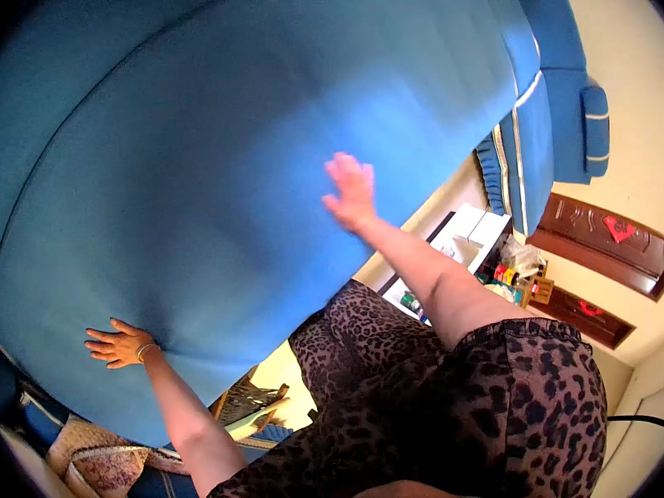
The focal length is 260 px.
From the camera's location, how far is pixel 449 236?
1305 millimetres

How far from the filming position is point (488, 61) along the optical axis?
64.2cm

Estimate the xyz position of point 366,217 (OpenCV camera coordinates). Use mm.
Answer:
(70, -64, 518)

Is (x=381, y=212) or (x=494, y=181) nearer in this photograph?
(x=381, y=212)

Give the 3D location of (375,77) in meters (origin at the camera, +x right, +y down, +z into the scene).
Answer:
(0.098, -0.390, 0.481)

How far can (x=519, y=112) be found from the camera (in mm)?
919

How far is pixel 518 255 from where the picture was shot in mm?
1096

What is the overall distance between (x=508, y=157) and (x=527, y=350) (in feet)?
4.966

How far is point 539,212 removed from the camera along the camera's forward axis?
4.843 ft

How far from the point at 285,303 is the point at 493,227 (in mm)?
1151

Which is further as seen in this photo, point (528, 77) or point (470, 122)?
point (528, 77)

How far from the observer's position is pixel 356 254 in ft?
1.885

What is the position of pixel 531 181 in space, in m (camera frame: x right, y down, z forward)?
(1.258, -0.411, 1.202)

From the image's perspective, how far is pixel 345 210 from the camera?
0.515m

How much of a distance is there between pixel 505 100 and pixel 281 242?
1.070 meters

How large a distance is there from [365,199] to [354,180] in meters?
0.048

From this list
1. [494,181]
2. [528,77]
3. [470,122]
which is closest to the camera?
[470,122]

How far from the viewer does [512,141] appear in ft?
3.527

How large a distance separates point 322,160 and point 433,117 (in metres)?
0.364

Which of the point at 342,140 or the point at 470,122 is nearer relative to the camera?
the point at 342,140

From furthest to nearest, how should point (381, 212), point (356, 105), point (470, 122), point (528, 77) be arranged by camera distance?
point (528, 77) > point (470, 122) > point (381, 212) > point (356, 105)

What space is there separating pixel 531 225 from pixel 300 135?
5.816ft

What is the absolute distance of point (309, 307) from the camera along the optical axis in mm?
561
